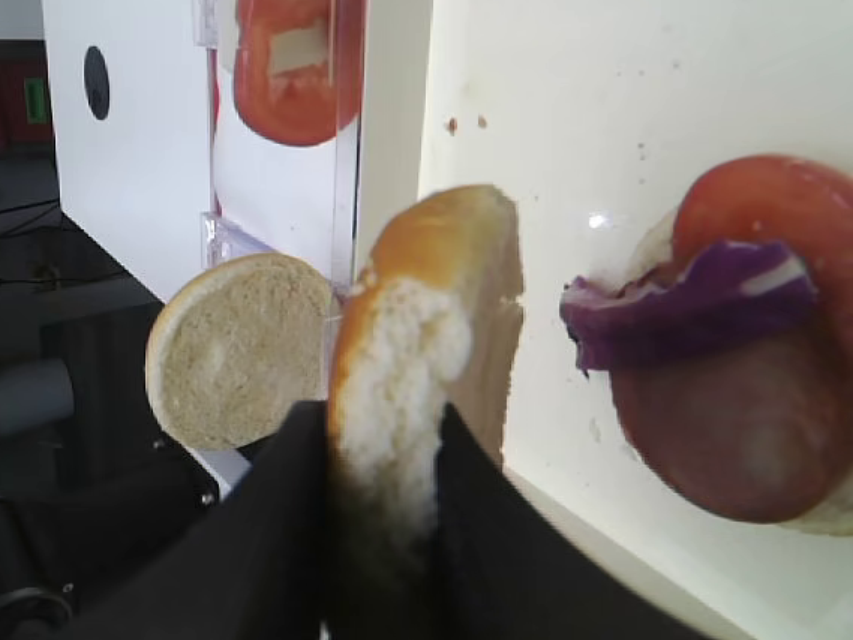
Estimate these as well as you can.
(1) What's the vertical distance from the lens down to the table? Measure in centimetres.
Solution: 17.2
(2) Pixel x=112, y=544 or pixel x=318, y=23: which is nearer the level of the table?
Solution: pixel x=318, y=23
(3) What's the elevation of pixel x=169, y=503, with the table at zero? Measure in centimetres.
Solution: 5.0
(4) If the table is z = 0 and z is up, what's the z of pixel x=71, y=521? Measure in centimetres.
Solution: 10.2
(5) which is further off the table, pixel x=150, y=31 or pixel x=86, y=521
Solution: pixel x=86, y=521
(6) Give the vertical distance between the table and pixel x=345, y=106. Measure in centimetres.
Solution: 1.6
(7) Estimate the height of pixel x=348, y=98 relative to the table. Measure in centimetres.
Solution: 1.5
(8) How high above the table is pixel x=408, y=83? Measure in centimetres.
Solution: 0.0
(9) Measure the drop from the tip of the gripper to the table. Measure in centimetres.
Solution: 11.0
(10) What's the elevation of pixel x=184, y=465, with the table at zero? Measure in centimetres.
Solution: 3.4
